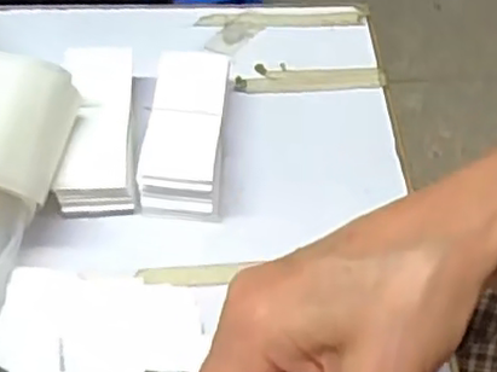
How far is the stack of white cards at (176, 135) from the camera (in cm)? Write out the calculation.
Opposite edges: (189, 52), (175, 215)
True size ≈ 7.4 cm
Size in the image = √((189 − 175)² + (215 − 52)²) = 164 px
Focal length ≈ 770 px
Depth = focal length × true size / size in the image = 770 × 7.4 / 164 = 34.7 cm
